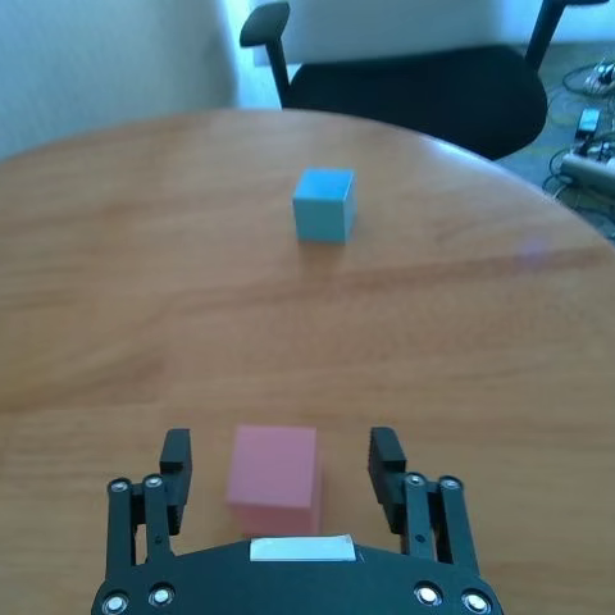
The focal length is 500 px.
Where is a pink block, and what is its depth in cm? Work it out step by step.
Pixel: (274, 475)
Edges: (228, 479), (319, 482)
Apparent size = sqrt((319 - 228)^2 + (482 - 479)^2) = 91 px
Real size ≈ 3.2 cm
Depth = focal length * real size / apparent size = 500 * 3.2 / 91 = 17.6 cm
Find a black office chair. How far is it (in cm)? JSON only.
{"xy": [409, 76], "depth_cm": 114.3}
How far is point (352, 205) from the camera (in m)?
0.301
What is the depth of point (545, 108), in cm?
99.5
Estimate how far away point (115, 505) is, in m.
0.138
